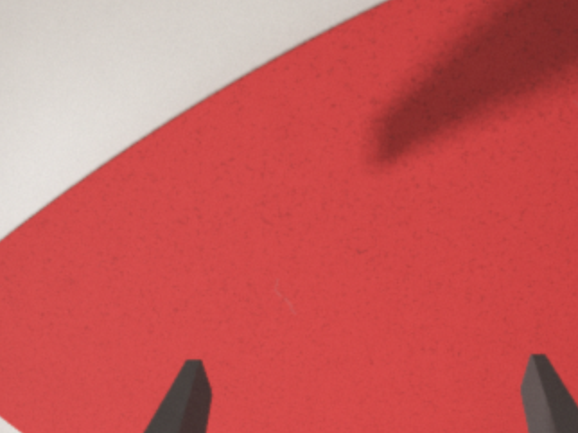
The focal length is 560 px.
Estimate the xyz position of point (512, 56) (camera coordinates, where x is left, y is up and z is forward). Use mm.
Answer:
(-49, 37, 116)

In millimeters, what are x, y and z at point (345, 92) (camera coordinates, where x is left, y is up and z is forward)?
(-12, 28, 125)

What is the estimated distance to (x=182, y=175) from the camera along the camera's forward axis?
0.461 feet

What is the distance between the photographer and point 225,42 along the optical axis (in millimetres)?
123

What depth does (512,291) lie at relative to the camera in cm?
15.3

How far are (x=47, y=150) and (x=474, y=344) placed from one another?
13.9cm

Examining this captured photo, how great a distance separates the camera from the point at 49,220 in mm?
152

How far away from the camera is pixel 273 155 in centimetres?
13.6

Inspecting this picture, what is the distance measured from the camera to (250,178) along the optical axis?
140 mm

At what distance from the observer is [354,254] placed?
0.493 feet

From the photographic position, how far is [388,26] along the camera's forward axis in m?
0.115

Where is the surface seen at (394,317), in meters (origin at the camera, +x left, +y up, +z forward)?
(-0.031, -0.030, 0.162)

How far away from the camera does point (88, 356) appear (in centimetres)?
18.4
